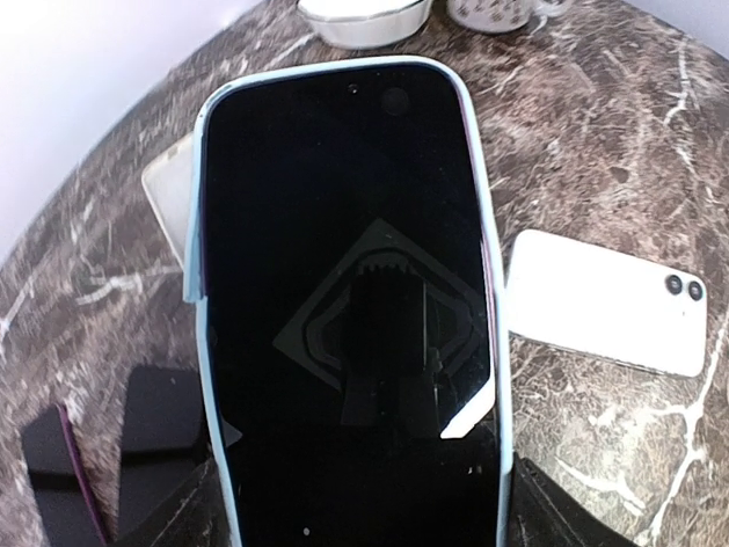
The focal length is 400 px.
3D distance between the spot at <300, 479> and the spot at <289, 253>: 0.06m.
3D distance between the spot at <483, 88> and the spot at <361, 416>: 0.30m.
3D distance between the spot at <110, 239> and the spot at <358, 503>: 0.33m.
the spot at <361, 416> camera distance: 0.09m.
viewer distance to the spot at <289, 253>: 0.09m.
